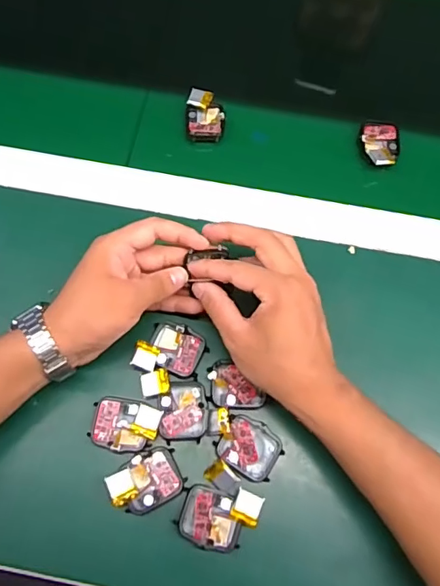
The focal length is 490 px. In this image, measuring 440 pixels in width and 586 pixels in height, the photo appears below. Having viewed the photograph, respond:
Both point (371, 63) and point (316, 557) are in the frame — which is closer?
point (316, 557)

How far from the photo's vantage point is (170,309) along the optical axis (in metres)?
0.40

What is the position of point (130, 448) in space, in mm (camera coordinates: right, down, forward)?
(-68, 118, 372)

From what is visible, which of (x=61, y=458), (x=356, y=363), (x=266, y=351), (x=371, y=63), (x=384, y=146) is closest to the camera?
(x=266, y=351)

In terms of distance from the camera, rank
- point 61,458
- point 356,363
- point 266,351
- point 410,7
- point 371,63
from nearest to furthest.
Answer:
1. point 266,351
2. point 61,458
3. point 356,363
4. point 410,7
5. point 371,63

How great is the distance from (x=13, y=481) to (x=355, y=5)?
105.5 cm

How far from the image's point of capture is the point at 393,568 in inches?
14.12

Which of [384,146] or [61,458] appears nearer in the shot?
[61,458]

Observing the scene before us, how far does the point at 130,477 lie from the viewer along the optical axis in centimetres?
36.2

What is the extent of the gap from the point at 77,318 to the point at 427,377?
0.954 ft

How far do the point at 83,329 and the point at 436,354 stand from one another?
294 mm

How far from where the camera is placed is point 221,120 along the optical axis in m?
0.47

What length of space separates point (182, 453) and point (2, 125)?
0.35 m

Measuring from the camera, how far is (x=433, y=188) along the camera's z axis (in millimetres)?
491

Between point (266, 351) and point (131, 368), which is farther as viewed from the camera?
point (131, 368)

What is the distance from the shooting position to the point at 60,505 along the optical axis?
0.37 m

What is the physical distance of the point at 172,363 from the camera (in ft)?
1.30

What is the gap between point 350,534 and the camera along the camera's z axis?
14.60 inches

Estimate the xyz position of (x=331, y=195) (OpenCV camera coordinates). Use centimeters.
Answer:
(11.3, -9.8, 49.7)

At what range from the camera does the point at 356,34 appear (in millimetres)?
1026

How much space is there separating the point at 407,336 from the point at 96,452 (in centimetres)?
27.7

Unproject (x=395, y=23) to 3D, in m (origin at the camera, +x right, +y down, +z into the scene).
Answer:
(0.375, -0.575, 1.040)

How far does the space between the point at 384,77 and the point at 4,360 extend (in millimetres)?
1077
